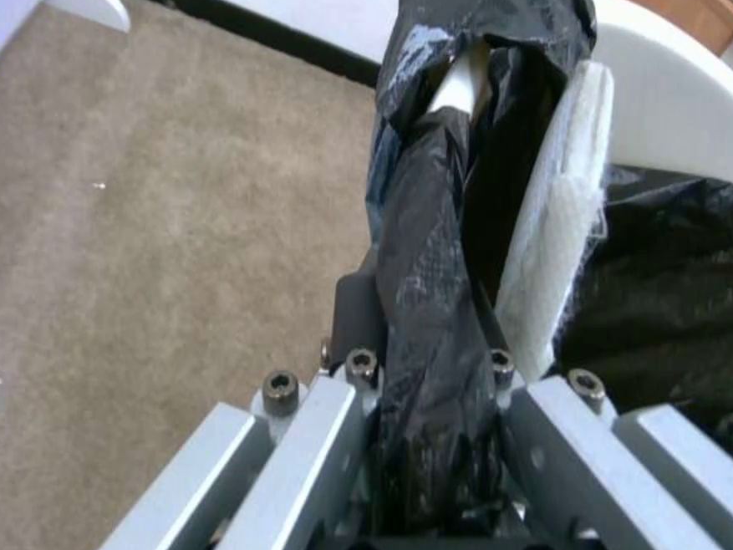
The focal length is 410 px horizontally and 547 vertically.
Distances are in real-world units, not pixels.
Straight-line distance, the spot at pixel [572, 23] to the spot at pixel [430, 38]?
Close to 48 millimetres.
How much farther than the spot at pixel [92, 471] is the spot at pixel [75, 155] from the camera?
174 millimetres behind.
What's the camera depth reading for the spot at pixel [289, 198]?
I'd say 747 millimetres.
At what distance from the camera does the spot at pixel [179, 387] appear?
Roughly 528 millimetres.
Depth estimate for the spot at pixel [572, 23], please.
Depth: 123 millimetres.
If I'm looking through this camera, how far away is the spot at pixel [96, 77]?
Roughly 718 millimetres.
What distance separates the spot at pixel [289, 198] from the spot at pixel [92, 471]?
approx 432 millimetres
